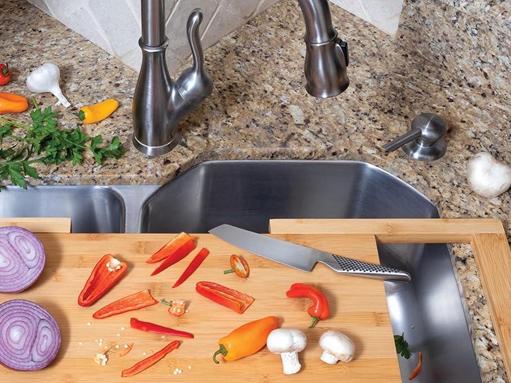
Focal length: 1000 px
The real width of the white mushroom at x=488, y=175 is roughly 63 mm.
The real width of the orange mini pepper at x=246, y=339 is roughly 33 mm.
The width of the red bell pepper slice at x=126, y=305 is 17 mm.
